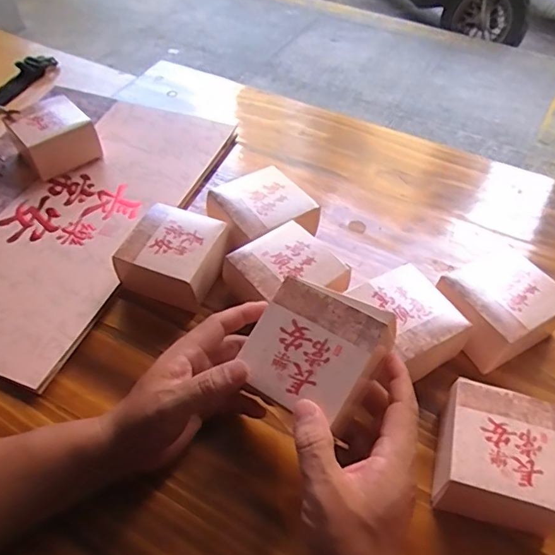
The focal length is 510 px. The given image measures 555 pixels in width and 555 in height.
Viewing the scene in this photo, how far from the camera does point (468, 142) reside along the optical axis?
6.774ft

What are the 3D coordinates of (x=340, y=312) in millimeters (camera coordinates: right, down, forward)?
(43, 25, 350)

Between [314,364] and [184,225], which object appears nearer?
[314,364]

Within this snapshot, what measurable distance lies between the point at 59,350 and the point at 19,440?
0.403ft

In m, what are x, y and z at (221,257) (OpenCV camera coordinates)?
(-0.057, -0.019, 0.514)

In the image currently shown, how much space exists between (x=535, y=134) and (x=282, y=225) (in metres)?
1.988

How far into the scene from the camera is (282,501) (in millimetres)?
386

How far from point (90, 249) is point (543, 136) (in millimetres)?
2093

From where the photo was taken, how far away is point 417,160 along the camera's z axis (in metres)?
0.683

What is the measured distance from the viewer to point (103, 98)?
0.759 metres

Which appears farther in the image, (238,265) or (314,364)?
(238,265)

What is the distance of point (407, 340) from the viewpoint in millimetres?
427

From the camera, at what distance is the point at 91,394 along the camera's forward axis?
456 millimetres

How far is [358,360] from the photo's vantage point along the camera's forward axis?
33.4cm

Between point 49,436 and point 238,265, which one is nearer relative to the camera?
point 49,436

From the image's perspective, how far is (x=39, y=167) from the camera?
637mm

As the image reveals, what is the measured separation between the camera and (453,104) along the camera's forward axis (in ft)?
7.331

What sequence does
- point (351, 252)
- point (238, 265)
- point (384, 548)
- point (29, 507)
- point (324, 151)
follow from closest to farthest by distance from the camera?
1. point (384, 548)
2. point (29, 507)
3. point (238, 265)
4. point (351, 252)
5. point (324, 151)

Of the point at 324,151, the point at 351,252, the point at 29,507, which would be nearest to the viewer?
the point at 29,507

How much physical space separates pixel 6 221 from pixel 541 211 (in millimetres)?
631

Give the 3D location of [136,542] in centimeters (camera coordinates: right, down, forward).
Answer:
(-10.6, 20.0, 36.7)

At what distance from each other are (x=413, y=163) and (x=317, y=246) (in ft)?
0.852

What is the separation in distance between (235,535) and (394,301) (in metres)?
0.235
